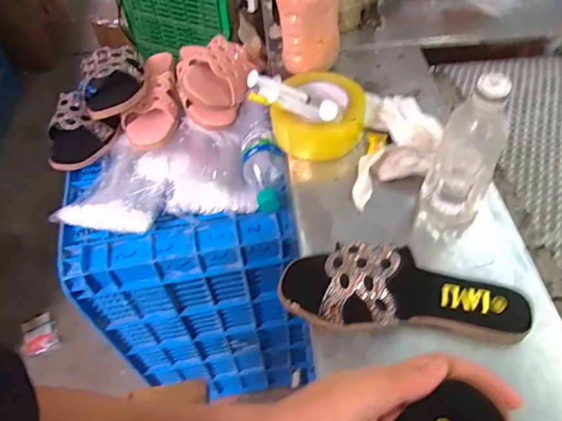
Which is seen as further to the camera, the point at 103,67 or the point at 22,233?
the point at 22,233

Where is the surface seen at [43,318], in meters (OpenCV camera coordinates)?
(-0.660, 0.302, 1.320)

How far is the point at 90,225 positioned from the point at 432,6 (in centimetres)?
69.5

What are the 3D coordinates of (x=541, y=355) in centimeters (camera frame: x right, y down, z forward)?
(24.2, 13.5, 40.6)

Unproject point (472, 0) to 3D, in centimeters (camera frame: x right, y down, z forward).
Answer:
(35.5, -39.0, 81.8)

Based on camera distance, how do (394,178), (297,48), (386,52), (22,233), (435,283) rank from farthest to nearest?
(22,233) → (386,52) → (297,48) → (394,178) → (435,283)

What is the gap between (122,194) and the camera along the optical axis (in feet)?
2.24

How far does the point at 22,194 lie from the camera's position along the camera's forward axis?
1.60m

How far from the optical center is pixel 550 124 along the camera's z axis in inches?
25.54

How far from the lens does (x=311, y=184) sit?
569 mm

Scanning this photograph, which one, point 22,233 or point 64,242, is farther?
point 22,233

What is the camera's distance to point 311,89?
60.0 cm

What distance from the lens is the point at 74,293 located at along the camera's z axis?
64.8 centimetres

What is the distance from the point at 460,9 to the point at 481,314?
2.055 ft

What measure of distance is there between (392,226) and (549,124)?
1.096ft

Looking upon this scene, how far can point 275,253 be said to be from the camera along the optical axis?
65.7 cm

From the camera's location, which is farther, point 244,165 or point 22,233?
point 22,233

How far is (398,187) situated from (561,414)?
0.935 feet

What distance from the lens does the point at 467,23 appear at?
2.720ft

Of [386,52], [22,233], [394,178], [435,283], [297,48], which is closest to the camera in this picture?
[435,283]

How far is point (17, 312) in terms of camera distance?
4.820 ft

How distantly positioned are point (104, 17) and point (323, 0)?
1.58 m

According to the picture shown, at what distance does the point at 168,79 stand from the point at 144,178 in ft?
0.56
